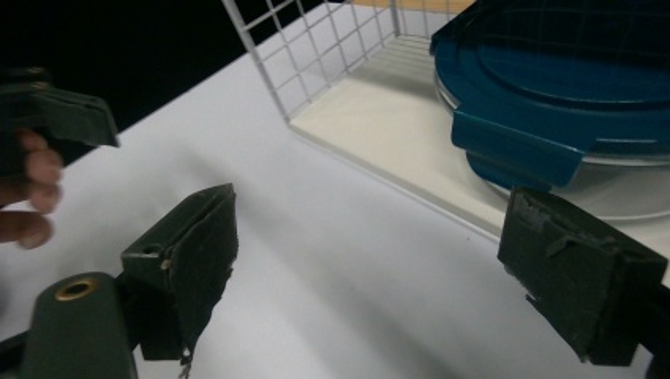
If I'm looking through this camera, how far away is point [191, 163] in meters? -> ~0.328 m
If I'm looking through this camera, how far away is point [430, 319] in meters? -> ~0.171 m
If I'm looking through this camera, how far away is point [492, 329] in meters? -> ~0.160 m
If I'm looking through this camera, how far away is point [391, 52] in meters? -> ~0.330 m
